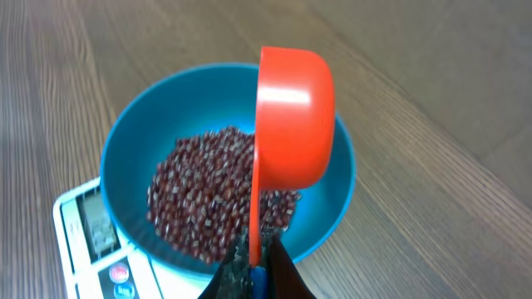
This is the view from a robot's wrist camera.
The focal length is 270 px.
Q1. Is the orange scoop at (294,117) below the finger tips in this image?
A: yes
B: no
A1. B

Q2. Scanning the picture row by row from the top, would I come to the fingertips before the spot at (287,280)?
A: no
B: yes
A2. B

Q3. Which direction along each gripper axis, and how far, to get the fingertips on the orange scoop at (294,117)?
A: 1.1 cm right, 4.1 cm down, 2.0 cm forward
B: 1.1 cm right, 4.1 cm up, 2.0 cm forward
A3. B

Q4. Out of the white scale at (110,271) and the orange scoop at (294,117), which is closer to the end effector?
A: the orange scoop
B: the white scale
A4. A

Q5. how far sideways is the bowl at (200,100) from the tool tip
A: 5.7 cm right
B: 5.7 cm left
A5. B

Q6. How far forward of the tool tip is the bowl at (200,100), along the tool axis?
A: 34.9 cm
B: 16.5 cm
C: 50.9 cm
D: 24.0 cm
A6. B

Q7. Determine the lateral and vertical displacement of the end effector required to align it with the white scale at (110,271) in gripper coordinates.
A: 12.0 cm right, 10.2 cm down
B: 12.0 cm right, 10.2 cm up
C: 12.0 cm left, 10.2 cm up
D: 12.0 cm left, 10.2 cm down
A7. D

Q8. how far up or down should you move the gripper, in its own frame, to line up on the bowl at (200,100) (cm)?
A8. 0.9 cm up

